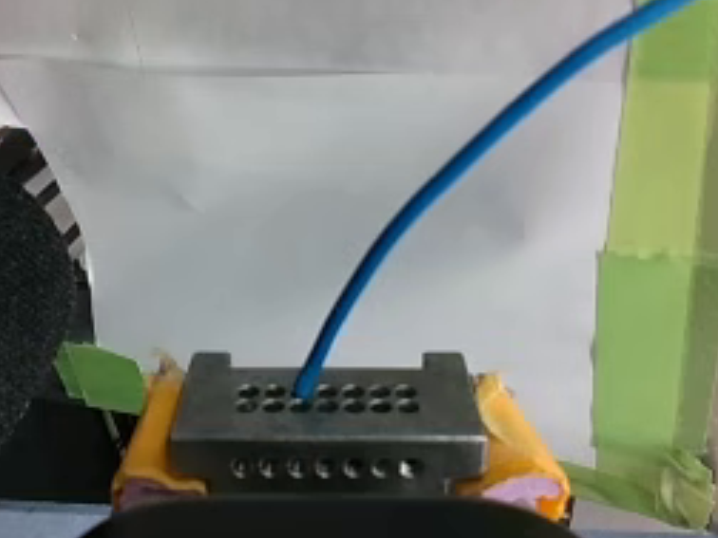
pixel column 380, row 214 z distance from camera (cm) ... 33.8
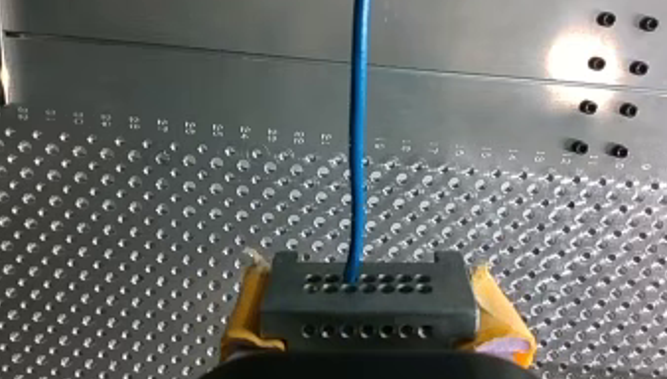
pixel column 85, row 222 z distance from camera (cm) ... 46.6
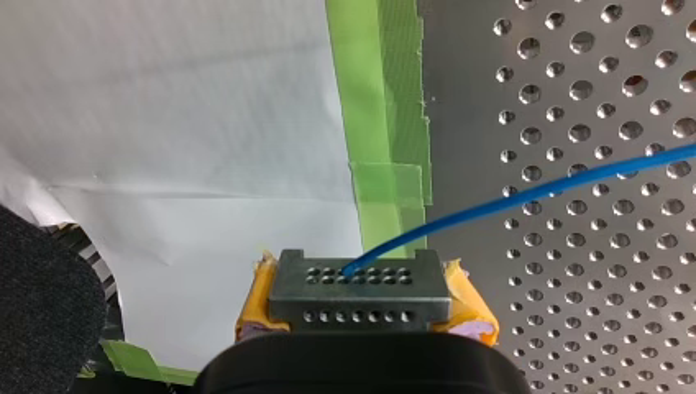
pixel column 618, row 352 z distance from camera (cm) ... 28.9
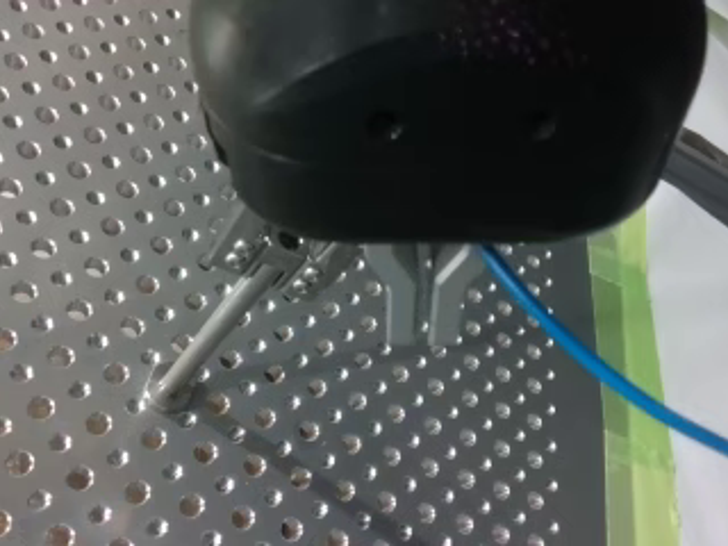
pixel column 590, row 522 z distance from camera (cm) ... 33.8
